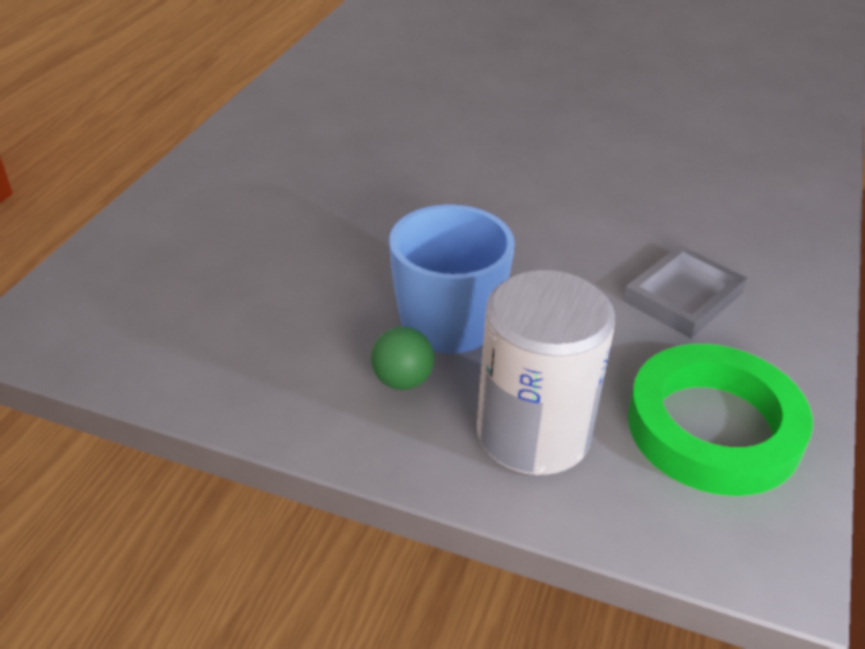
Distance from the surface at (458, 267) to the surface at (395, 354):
11.9 cm
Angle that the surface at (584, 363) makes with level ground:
90°
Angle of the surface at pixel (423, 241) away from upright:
5°
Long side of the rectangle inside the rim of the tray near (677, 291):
6.1 cm
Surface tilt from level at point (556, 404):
90°
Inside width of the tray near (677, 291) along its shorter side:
4.6 cm
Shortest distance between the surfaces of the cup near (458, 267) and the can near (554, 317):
4.4 cm
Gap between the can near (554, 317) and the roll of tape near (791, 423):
2.7 cm
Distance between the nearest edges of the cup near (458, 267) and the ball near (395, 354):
1.1 cm
